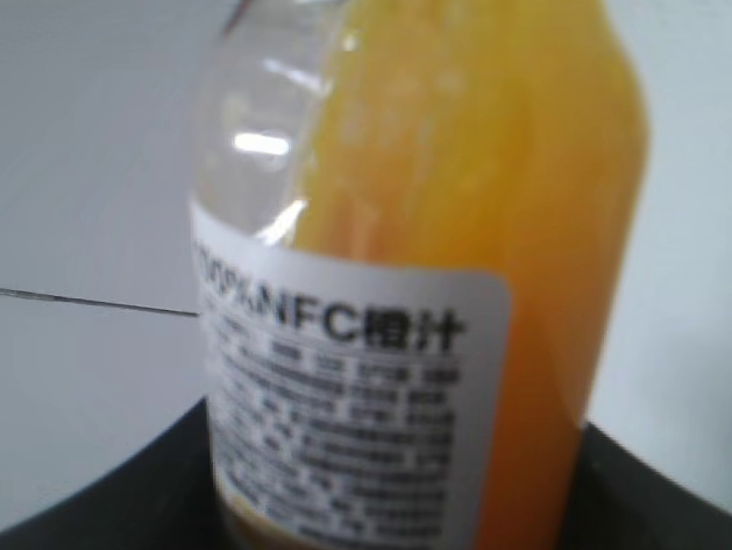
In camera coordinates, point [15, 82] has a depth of 0.35 metres.
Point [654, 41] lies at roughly 0.19 metres from the camera.
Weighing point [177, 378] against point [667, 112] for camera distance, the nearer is point [667, 112].
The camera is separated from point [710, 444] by 0.15 metres.
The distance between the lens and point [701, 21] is 0.17 metres.
